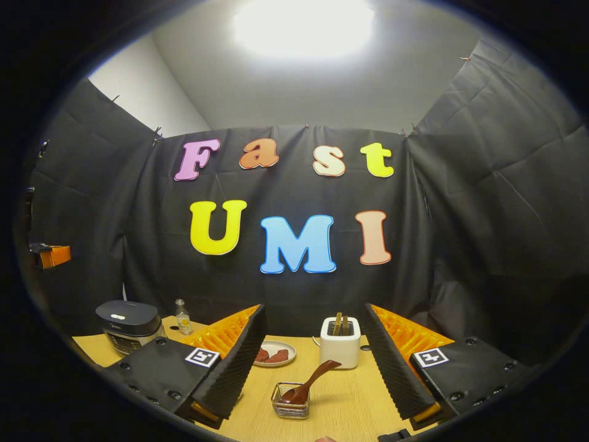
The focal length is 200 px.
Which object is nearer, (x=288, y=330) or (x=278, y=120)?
(x=288, y=330)

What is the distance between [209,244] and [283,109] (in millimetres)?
2423

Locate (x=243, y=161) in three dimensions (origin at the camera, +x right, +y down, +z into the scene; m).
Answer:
(-0.309, -0.398, 1.081)

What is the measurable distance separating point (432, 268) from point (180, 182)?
61.74 inches

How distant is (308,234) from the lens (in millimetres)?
939

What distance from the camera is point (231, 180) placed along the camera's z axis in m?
1.051

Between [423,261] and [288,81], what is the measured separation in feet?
8.507

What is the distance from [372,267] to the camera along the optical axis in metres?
0.875

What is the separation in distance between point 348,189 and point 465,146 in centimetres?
68.6

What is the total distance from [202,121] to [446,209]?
12.288 ft

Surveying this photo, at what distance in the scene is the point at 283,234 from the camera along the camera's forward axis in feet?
3.109

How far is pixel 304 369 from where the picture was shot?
460 millimetres

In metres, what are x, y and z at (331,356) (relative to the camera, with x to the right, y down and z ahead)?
(0.095, 0.461, 0.446)

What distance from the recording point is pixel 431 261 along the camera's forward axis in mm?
828

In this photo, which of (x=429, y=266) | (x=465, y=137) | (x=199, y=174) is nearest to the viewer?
(x=465, y=137)

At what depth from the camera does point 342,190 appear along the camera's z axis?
1017 mm

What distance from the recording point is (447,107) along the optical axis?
63.4cm

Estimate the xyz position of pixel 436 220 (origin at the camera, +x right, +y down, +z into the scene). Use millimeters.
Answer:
(756, -6, 847)

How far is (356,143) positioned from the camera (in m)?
1.125

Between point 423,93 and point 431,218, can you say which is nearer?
point 431,218

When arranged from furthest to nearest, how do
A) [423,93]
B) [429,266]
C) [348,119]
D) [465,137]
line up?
[348,119] > [423,93] > [429,266] > [465,137]

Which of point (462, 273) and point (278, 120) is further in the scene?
point (278, 120)

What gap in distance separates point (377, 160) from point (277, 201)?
67.2 centimetres
